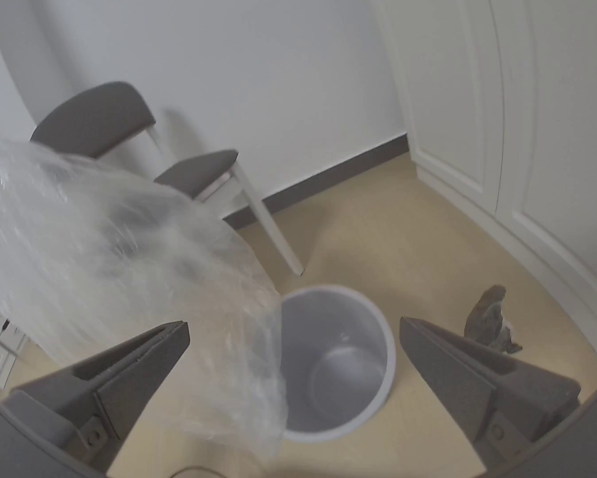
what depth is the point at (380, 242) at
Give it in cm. Close to 69.7 centimeters.
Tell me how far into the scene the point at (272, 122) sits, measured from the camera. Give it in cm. 79.5 centimeters, roughly.
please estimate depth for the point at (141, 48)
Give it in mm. 523 millimeters from the camera.
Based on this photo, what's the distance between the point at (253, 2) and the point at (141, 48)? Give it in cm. Best guess: 43.1 centimeters.
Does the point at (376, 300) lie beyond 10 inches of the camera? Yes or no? yes
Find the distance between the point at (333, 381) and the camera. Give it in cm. Its depth is about 47.2 centimeters.
